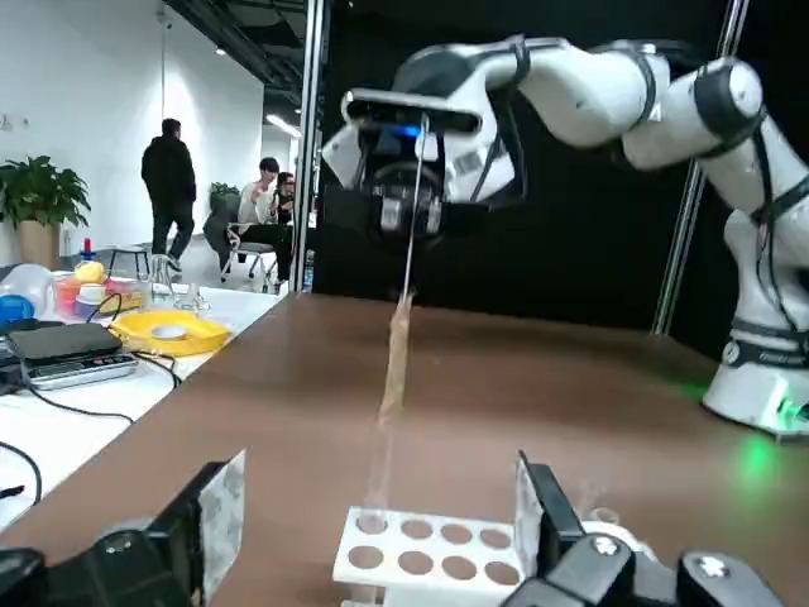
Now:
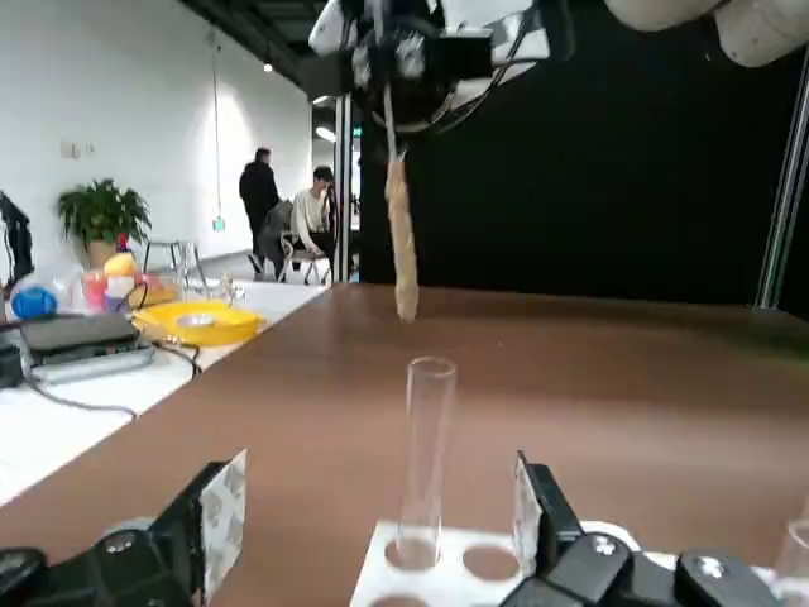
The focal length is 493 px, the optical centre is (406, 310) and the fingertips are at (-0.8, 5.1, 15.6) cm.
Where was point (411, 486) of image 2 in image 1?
[371, 488]
